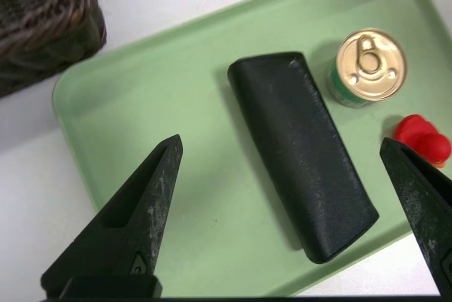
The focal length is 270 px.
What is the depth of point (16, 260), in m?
0.230
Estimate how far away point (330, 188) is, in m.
0.220
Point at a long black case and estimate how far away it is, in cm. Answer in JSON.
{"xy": [300, 151], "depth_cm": 22.2}
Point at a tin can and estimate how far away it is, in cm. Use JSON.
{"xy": [369, 67], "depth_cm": 23.9}
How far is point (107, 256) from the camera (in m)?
0.065
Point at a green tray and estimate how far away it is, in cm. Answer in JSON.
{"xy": [193, 234], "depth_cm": 24.3}
